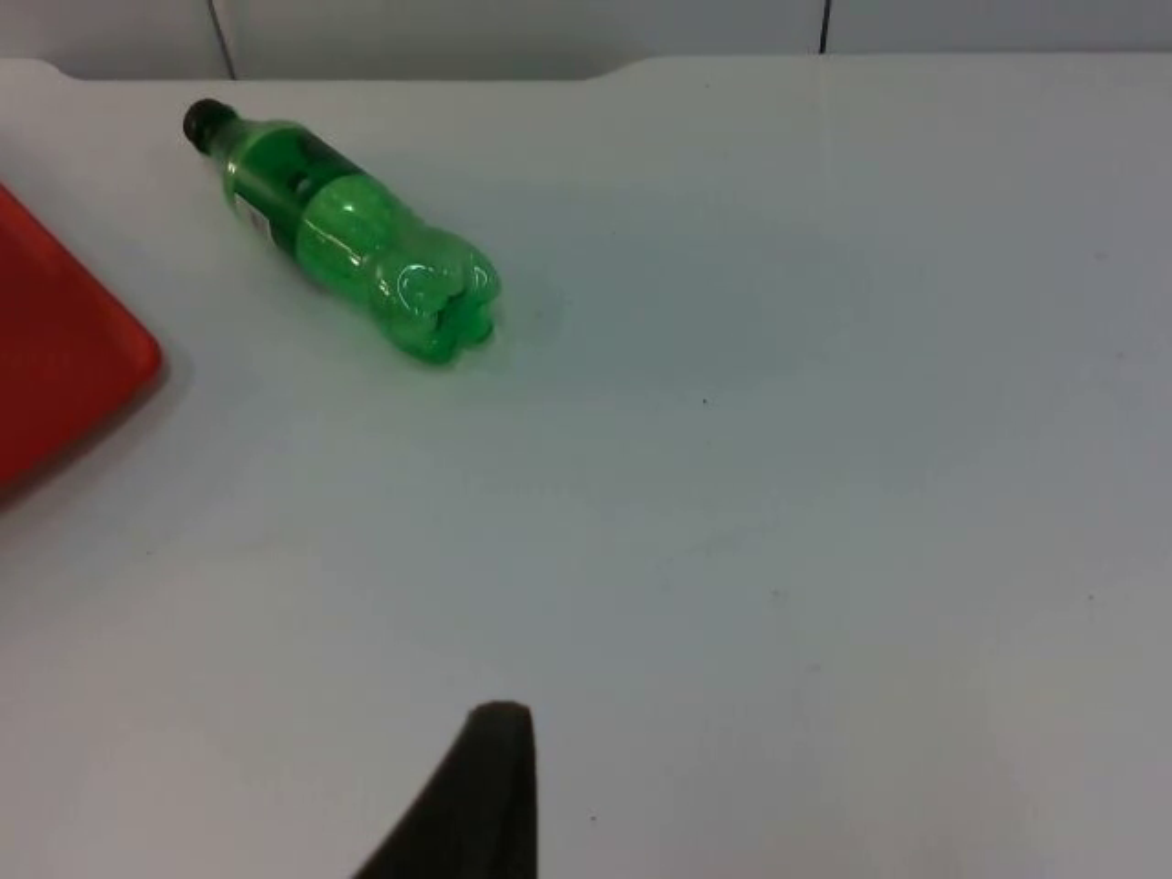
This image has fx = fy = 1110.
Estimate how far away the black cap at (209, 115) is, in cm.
62.4
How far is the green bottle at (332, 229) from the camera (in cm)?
56.0
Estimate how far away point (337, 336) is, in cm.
57.4
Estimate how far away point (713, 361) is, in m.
0.549
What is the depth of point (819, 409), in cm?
52.6
